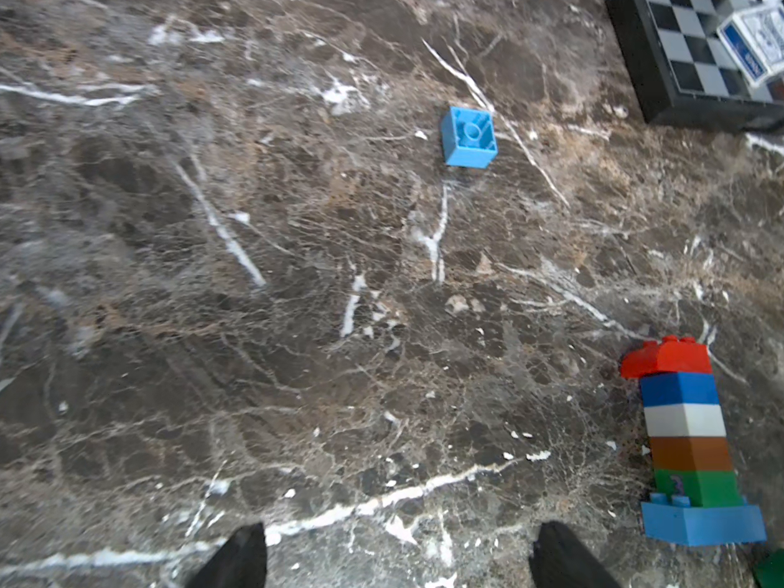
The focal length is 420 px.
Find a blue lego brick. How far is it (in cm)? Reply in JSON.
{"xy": [468, 134], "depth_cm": 30.2}
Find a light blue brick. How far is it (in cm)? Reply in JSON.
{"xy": [688, 526], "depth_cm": 24.7}
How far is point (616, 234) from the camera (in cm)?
34.0
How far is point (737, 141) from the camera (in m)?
0.43
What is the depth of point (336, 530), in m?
0.22
